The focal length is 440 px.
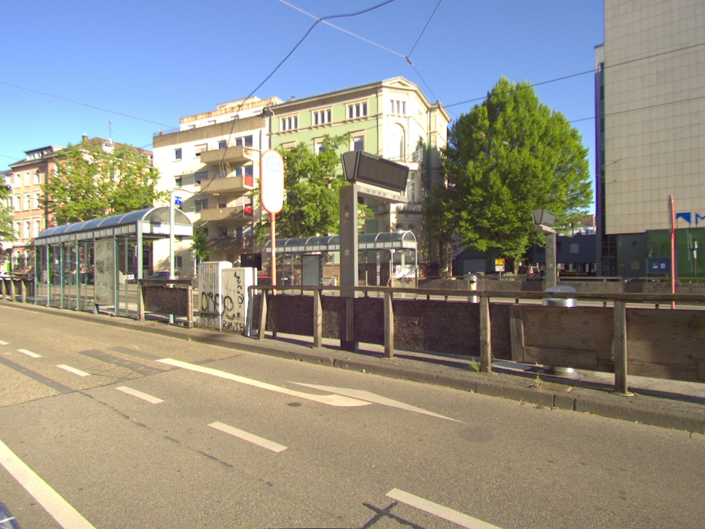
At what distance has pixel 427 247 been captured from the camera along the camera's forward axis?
4085 cm

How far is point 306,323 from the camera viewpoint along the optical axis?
7.58 metres

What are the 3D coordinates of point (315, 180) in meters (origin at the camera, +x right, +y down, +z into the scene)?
(-2.78, -5.98, 32.19)

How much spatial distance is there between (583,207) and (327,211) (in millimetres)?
20237

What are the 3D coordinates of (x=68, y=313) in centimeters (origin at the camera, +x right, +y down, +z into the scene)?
(-888, 150, 1313)

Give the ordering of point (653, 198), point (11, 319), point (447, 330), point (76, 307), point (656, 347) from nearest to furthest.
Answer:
point (656, 347) → point (447, 330) → point (11, 319) → point (76, 307) → point (653, 198)

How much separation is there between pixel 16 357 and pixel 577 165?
34.4 metres

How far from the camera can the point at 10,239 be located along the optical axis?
2058 inches

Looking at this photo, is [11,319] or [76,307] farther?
[76,307]

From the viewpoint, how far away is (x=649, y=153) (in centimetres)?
3383

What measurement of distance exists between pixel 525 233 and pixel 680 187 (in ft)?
36.1

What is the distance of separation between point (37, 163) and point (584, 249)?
249ft

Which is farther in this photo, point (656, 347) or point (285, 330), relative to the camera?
point (285, 330)

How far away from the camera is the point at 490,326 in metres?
5.61

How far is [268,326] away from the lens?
26.7 feet

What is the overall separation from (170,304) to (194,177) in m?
37.1

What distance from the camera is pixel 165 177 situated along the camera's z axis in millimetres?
45452

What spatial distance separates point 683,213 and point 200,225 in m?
38.8

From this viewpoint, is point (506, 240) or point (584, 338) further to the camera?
point (506, 240)

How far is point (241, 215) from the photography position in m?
39.6

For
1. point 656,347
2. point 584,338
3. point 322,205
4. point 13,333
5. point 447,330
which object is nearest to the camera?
point 656,347

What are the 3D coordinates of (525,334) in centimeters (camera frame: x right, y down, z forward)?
(203, 81, 539)

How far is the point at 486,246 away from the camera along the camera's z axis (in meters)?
31.2
